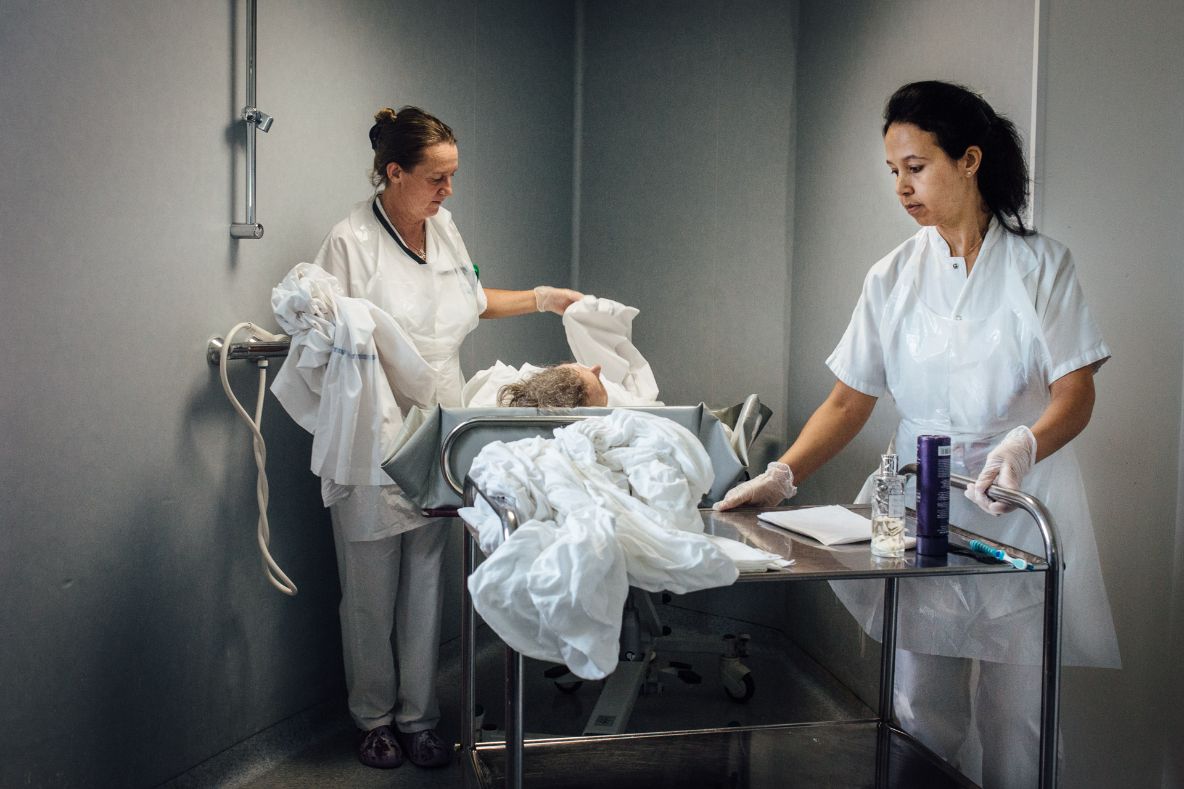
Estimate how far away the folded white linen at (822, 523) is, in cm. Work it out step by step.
Edges: (761, 519), (869, 519)
Actual span across the view ~ 19.8 cm
Span in pixels = 869 - 761 = 108 px
Focal length ~ 850 px
Distance = focal length * actual span / span in pixels = 850 * 19.8 / 108 = 155.8 cm
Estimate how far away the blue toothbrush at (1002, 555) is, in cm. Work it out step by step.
Edges: (969, 542), (1035, 569)
Actual span across the view ~ 11.2 cm
Span in pixels = sqrt((1035 - 969)**2 + (569 - 542)**2) = 71 px
Distance = focal length * actual span / span in pixels = 850 * 11.2 / 71 = 134.1 cm
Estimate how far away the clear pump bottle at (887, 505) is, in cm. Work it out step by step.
Edges: (890, 453), (888, 557)
Actual span across the view ~ 16.9 cm
Span in pixels = sqrt((890 - 888)**2 + (557 - 453)**2) = 104 px
Distance = focal length * actual span / span in pixels = 850 * 16.9 / 104 = 138.1 cm
